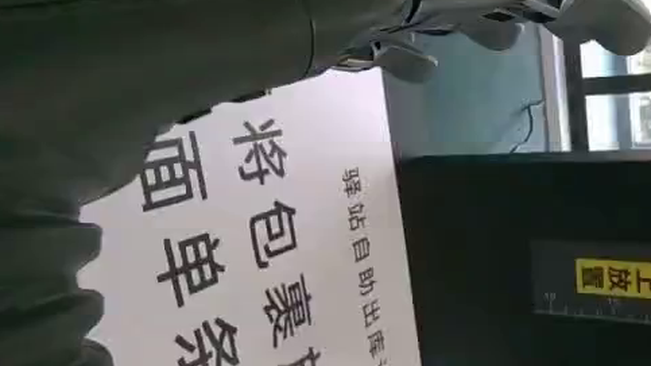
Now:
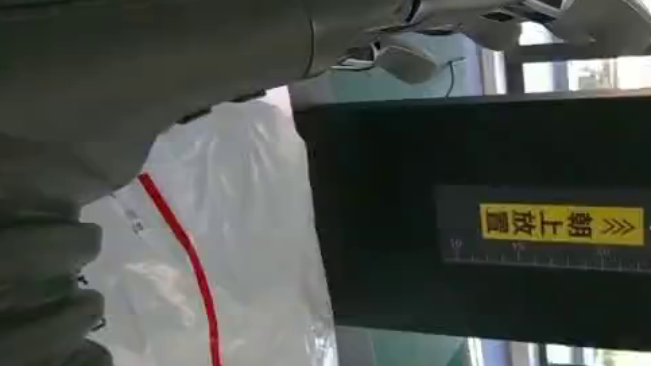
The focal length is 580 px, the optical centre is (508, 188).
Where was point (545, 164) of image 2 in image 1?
[642, 222]
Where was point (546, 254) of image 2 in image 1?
[642, 310]
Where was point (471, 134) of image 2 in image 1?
[567, 191]
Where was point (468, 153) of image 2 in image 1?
[564, 209]
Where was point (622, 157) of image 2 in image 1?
out of view
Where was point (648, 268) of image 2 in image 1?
out of view
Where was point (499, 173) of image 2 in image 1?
[595, 230]
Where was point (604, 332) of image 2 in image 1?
out of view
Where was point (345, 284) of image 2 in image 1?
[438, 331]
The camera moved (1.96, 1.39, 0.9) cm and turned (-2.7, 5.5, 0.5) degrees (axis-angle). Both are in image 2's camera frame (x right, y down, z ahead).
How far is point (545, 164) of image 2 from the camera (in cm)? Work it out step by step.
Match in image 1: (642, 222)
Lens distortion: small
With the camera's turn undone = (642, 222) rotated by (2.7, -5.5, -0.5) degrees = (584, 193)
Disparity in x = 584 − 545 = 39 px
Pixels from centre = 584 − 508 = 76 px
Depth = (focal length × move right − pixels from centre × move ahead) / disparity = (580 × 1.96 − 76 × 0.9) / 39 = (1136.8 − 68.4) / 39 = 1068.4 / 39 = 27.4 cm
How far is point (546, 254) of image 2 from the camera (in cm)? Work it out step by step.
Match in image 1: (642, 310)
Lens distortion: small
With the camera's turn undone = (642, 310) rotated by (2.7, -5.5, -0.5) degrees = (584, 279)
Disparity in x = 584 − 546 = 38 px
Pixels from centre = 584 − 508 = 76 px
Depth = (focal length × move right − pixels from centre × move ahead) / disparity = (580 × 1.96 − 76 × 0.9) / 38 = (1136.8 − 68.4) / 38 = 1068.4 / 38 = 28.1 cm
